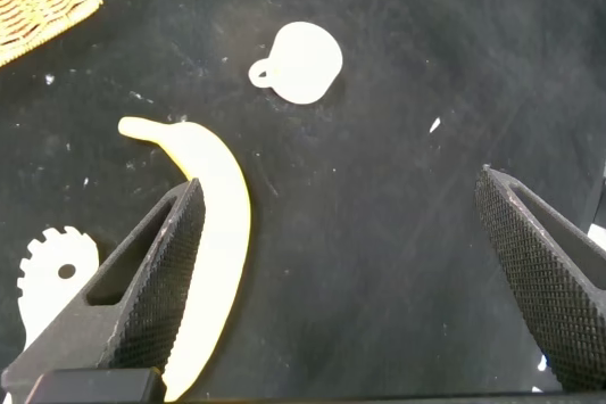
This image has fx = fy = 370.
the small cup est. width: 53 millimetres
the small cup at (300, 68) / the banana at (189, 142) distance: 102 millimetres
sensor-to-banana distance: 245 millimetres
